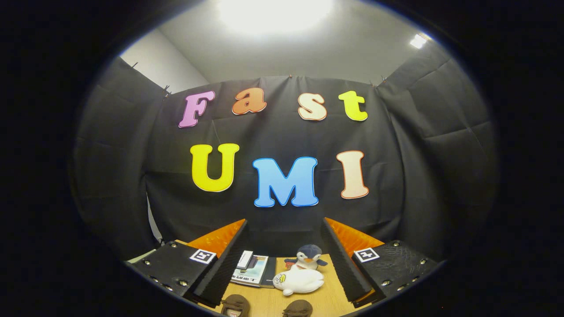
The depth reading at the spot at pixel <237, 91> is 91.3 centimetres.
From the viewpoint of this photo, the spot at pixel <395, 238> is 59.6 centimetres away.
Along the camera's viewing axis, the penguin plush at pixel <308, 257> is 43.2 centimetres out.
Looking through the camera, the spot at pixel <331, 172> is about 77.0 centimetres away.
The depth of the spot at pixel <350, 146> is 80.0 centimetres.
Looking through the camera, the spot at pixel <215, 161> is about 79.2 centimetres away.
